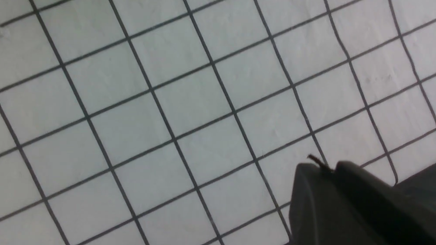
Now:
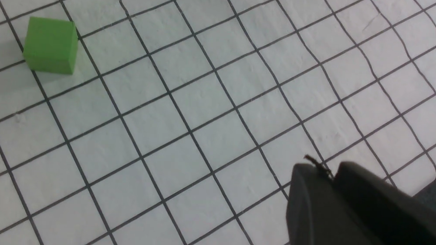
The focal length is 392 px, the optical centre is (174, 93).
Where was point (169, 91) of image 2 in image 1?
[190, 11]
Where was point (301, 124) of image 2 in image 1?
[348, 62]
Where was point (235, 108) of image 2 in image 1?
[271, 37]
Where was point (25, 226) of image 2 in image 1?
[14, 157]
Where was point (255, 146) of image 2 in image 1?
[289, 85]
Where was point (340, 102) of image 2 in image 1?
[400, 37]
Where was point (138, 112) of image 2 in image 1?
[150, 34]
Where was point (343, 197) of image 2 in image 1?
on the gripper
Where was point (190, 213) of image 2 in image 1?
[203, 158]
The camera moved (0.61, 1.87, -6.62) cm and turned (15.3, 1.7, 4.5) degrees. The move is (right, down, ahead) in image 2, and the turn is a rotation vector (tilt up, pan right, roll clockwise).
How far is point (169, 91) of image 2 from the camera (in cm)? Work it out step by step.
In image 1: (190, 11)
Lens distortion: small
Corrected for the turn = (190, 11) rotated by (-15.3, -1.7, -4.5) degrees = (176, 116)
Disparity in y = 116 - 91 = 25 px
Pixels from centre = 116 - 93 = 23 px
Depth = (focal length × move down - pixels from centre × move ahead) / disparity = (392 × 1.87 - 23 × (-6.62)) / 25 = (733.04 - (-152.26)) / 25 = 885.3 / 25 = 35.4 cm
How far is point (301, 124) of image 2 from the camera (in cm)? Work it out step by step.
In image 1: (348, 62)
Lens distortion: small
Corrected for the turn = (348, 62) rotated by (-15.3, -1.7, -4.5) degrees = (337, 154)
Disparity in x = 337 - 301 = 36 px
Pixels from centre = 337 - 174 = 163 px
Depth = (focal length × move right - pixels from centre × move ahead) / disparity = (392 × 0.61 - 163 × (-6.62)) / 36 = (239.12 - (-1079.06)) / 36 = 1318.18 / 36 = 36.6 cm
